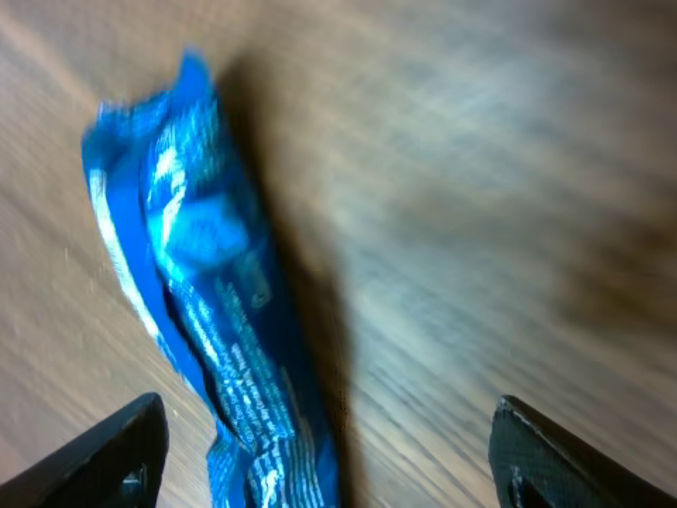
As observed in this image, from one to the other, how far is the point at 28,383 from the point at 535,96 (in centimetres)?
29.6

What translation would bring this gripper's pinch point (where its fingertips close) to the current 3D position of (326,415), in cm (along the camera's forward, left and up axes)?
(6.0, 0.1, -2.0)

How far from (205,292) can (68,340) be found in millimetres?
152

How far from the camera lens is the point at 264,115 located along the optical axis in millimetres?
127

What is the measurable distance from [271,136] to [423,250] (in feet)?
0.17

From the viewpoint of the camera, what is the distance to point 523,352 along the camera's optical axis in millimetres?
118

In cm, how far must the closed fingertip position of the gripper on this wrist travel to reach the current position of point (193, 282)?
4.5

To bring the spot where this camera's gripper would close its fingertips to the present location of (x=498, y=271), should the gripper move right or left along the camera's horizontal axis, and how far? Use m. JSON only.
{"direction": "right", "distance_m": 0.042}

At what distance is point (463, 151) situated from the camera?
107 mm

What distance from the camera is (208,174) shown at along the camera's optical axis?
0.11 m

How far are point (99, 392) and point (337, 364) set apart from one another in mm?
147

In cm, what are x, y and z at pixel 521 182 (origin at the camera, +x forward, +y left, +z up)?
(10.4, -4.1, 1.6)

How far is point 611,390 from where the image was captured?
4.41 inches

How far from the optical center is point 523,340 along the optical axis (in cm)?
11.7

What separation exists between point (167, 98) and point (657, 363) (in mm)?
131

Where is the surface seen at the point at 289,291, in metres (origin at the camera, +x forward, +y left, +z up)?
(0.144, 0.015, -0.012)

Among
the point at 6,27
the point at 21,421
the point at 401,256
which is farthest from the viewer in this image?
the point at 21,421

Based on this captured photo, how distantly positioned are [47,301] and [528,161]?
0.724 ft

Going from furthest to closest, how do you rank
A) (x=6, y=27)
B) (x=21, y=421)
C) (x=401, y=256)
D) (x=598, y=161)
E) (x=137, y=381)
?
1. (x=21, y=421)
2. (x=137, y=381)
3. (x=6, y=27)
4. (x=401, y=256)
5. (x=598, y=161)

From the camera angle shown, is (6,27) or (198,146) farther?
(6,27)

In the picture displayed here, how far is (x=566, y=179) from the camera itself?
0.328 ft

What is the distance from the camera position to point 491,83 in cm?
10.0

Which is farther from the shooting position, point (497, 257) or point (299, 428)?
point (299, 428)

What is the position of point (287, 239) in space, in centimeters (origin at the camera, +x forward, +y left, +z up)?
(13.9, 1.6, 0.5)

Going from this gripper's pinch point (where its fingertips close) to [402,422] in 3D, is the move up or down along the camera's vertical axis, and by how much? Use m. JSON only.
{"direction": "down", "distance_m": 0.019}

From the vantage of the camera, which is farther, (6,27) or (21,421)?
(21,421)

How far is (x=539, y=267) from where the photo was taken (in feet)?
0.36
